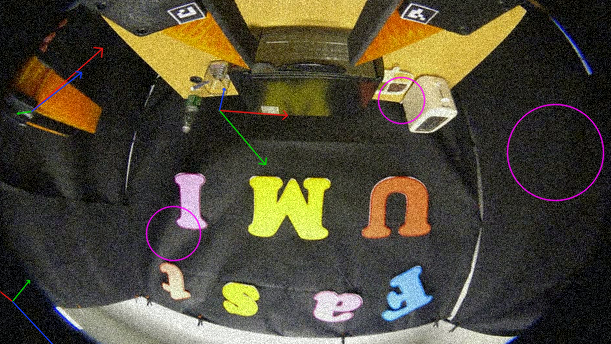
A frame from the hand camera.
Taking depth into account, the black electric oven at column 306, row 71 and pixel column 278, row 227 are sixty-four centimetres apart.
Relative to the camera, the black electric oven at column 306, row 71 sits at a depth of thirty-three centimetres.
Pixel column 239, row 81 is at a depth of thirty-five centimetres.
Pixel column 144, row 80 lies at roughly seventy-five centimetres from the camera.
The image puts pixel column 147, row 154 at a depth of seventy-five centimetres.
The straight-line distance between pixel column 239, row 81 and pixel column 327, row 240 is sixty-nine centimetres.
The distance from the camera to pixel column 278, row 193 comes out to seventy-nine centimetres.
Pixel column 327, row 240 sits seventy-seven centimetres from the camera.
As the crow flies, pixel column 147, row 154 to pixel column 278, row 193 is sixty-four centimetres.
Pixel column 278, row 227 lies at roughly seventy-eight centimetres from the camera.
